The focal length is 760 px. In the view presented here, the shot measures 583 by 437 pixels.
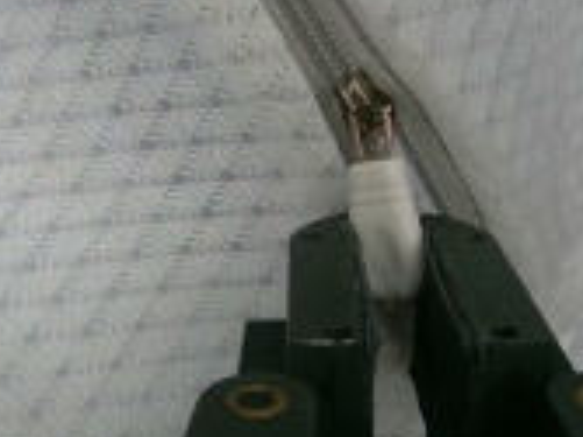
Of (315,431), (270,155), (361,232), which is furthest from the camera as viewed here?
(270,155)

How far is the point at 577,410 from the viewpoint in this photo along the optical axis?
66 millimetres

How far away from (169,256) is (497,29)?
0.077 metres

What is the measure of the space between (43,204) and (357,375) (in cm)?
7.9

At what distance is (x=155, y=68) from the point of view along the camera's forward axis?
0.123m

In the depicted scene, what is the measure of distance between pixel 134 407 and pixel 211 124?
5.3 cm

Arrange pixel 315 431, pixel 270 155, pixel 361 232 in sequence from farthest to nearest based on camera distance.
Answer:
pixel 270 155 → pixel 361 232 → pixel 315 431

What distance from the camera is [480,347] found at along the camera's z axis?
74 millimetres

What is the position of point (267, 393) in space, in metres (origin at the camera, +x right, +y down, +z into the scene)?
(-0.002, 0.016, 0.071)

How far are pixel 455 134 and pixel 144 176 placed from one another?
0.182ft

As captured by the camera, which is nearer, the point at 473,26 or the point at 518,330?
the point at 518,330

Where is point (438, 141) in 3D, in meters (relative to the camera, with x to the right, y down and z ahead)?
(0.027, -0.014, 0.137)

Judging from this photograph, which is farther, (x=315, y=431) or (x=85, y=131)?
(x=85, y=131)

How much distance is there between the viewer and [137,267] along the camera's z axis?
13.7 cm

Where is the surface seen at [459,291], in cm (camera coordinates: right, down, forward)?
(1.9, 0.8, 8.5)

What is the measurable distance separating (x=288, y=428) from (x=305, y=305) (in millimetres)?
20

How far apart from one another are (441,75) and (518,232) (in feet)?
0.118

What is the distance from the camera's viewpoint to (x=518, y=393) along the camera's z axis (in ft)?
0.245

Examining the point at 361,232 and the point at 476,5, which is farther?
the point at 476,5

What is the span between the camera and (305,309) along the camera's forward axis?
0.083m

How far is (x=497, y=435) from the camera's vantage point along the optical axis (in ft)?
0.247

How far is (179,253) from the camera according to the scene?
0.427 feet

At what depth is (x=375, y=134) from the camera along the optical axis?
0.118m
